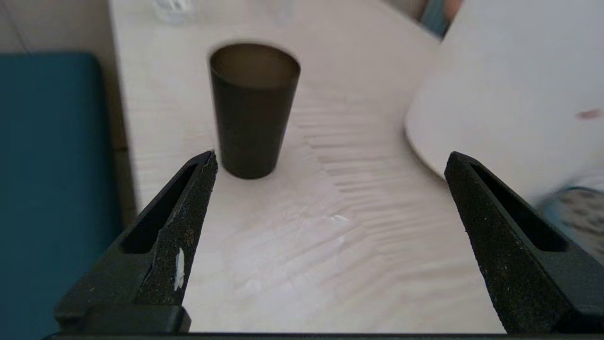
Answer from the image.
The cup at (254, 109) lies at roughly 250mm from the camera.
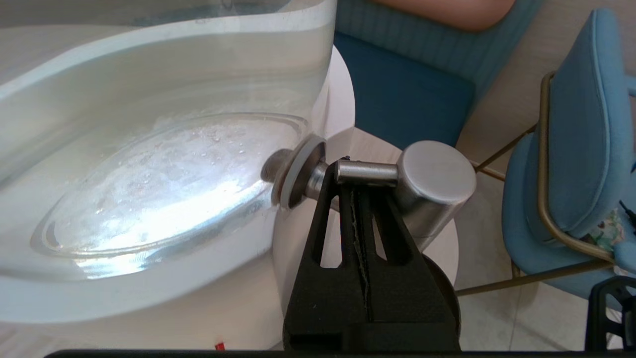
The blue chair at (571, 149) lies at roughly 594mm from the camera.
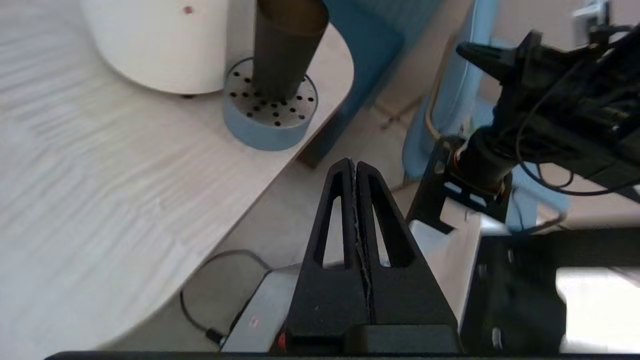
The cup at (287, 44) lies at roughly 317mm from the camera.
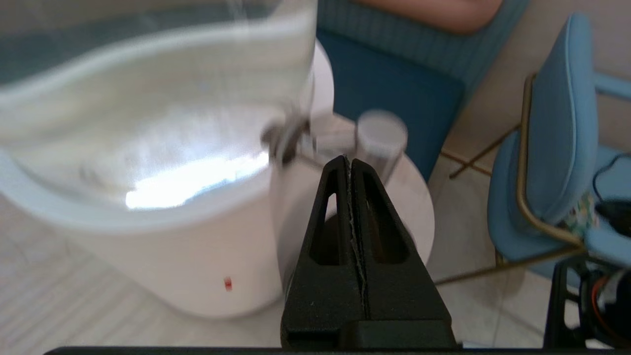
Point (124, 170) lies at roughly 156mm from the camera.
